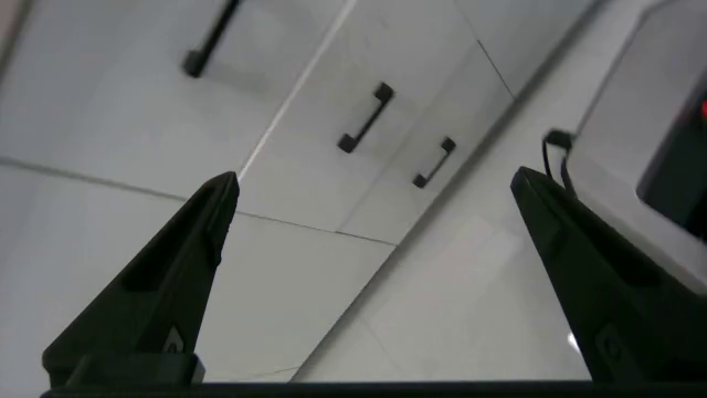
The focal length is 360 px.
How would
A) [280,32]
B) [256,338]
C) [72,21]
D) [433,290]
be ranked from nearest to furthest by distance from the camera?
1. [72,21]
2. [280,32]
3. [256,338]
4. [433,290]

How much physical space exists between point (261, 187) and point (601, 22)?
0.73 metres

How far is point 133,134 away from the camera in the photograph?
33.4cm

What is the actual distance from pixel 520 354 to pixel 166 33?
0.73m

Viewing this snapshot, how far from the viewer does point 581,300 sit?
0.303ft

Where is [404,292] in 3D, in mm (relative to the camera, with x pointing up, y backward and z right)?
(-203, -843, 117)

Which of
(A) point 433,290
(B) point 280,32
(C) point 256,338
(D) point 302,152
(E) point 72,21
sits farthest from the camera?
(A) point 433,290

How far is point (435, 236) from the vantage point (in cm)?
82.4

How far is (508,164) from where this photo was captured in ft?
2.50

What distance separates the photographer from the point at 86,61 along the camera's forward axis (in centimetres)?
28.5

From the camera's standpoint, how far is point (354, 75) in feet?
1.40

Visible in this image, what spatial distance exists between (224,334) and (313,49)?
1.458 ft

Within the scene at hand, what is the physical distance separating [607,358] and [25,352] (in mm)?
544

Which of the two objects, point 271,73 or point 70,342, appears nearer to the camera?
point 70,342

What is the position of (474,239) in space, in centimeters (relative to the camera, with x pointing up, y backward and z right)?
(-7.3, -77.3, 25.5)

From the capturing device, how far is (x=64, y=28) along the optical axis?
267 millimetres

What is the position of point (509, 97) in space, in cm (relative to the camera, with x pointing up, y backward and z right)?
(18.8, -63.9, 27.3)

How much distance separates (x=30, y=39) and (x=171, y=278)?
0.29 meters

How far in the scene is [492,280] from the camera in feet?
2.42

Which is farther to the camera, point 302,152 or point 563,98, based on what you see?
point 563,98

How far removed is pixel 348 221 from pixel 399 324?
37.7 cm

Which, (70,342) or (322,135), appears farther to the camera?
(322,135)

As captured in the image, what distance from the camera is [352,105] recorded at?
0.45m
